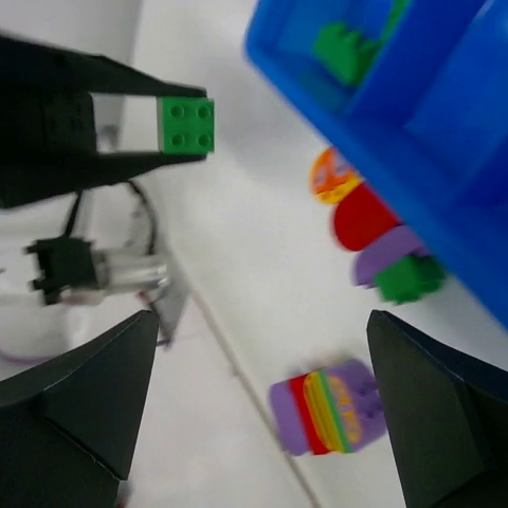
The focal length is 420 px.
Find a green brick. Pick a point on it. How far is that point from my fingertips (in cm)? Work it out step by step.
Where the fingertips would meet: at (261, 319), depth ≈ 14.9 cm
Green brick: at (184, 116), depth ≈ 24.5 cm
Forward = object depth − fingertip depth = 24.5 − 14.9 = 9.6 cm
Right of the fingertips ≈ -4.7 cm
Down from the fingertips ≈ -10.6 cm
Straight-line distance = √(forward² + right² + down²) = √(9.6² + (-4.7)² + (-10.6)²) = 15.1 cm
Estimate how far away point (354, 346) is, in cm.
33.2
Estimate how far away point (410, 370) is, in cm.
10.8
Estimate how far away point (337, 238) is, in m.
0.298
